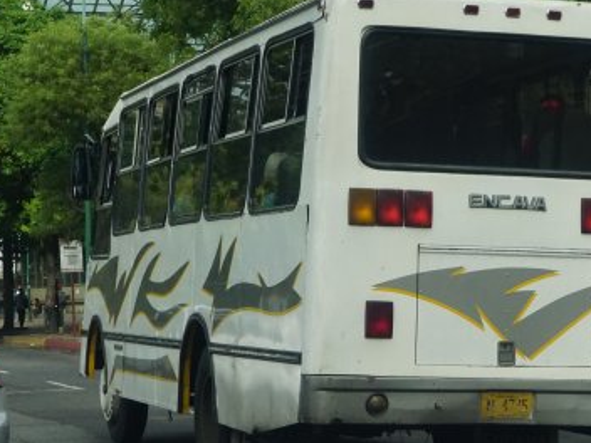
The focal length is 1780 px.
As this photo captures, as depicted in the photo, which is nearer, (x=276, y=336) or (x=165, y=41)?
(x=276, y=336)

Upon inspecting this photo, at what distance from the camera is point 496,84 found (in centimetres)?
1141

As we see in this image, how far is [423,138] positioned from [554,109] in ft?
3.09

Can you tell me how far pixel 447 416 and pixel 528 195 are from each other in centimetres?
150

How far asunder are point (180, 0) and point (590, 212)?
2148cm

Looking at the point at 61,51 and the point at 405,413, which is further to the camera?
the point at 61,51

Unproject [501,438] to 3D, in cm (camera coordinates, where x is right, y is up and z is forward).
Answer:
(138, -146, 1196)

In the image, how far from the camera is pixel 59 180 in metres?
51.3

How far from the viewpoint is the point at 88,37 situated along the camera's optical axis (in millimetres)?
50856

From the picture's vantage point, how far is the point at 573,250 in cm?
1128

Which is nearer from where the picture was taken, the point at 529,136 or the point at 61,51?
the point at 529,136

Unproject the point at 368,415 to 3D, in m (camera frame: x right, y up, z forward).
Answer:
(0.44, -1.18, 10.82)

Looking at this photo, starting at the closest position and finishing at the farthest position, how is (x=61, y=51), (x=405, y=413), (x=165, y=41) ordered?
(x=405, y=413), (x=165, y=41), (x=61, y=51)

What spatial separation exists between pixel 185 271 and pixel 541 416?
366cm

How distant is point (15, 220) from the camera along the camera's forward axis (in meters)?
58.4

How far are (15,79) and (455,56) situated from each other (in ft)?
130

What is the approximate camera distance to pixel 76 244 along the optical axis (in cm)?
4752

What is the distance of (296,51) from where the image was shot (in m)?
11.6

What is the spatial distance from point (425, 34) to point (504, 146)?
0.88m

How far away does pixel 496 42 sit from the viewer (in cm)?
1142

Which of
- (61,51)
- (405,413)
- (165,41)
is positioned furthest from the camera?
(61,51)

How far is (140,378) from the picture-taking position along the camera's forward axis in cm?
1499

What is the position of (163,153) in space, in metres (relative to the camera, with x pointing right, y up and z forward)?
(-1.09, 0.56, 14.79)
